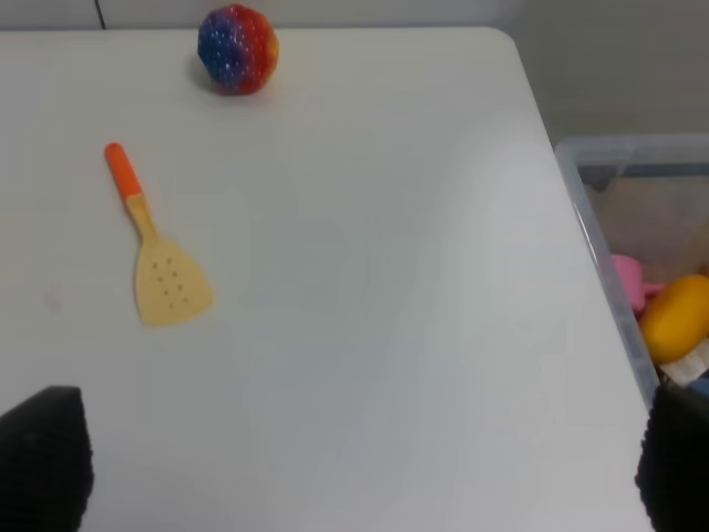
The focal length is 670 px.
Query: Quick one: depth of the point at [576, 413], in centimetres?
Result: I'd say 43.8 centimetres.
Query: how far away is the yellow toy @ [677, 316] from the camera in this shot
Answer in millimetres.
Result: 666 millimetres.
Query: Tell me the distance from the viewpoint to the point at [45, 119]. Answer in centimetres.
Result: About 55.6 centimetres from the camera.
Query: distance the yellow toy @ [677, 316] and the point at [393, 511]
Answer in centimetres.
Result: About 41.0 centimetres, straight-line.
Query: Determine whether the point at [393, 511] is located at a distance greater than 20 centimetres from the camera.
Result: Yes
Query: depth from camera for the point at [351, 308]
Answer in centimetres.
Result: Around 47.4 centimetres.
